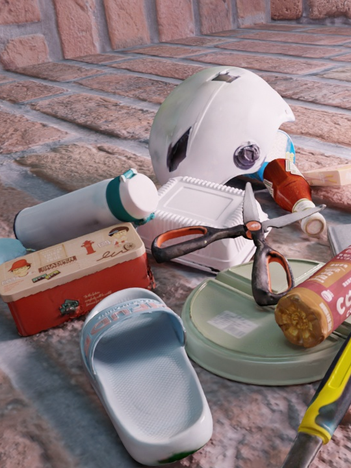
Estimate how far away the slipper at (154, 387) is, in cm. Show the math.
Opposite edges: (116, 292), (172, 462)
True size across the view ≈ 17.1 cm
Size in pixels = √((172 - 116)² + (462 - 292)²) = 179 px
Focal length ≈ 600 px
Distance from the camera = focal length × true size / size in pixels = 600 × 17.1 / 179 = 57.3 cm
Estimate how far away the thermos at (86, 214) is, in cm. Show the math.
Opposite edges: (19, 240), (156, 188)
True size across the view ≈ 19.9 cm
Size in pixels = √((156 - 19)² + (240 - 188)²) = 147 px
Distance from the camera = focal length × true size / size in pixels = 600 × 19.9 / 147 = 81.2 cm
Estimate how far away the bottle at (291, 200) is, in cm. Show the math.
Opposite edges: (268, 162), (322, 233)
True size across the view ≈ 13.8 cm
Size in pixels = √((322 - 268)² + (233 - 162)²) = 89 px
Distance from the camera = focal length × true size / size in pixels = 600 × 13.8 / 89 = 93.0 cm
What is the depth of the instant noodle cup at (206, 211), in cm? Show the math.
Opposite edges: (142, 239), (251, 240)
True size across the view ≈ 15.1 cm
Size in pixels = √((251 - 142)² + (240 - 239)²) = 109 px
Distance from the camera = focal length × true size / size in pixels = 600 × 15.1 / 109 = 83.1 cm
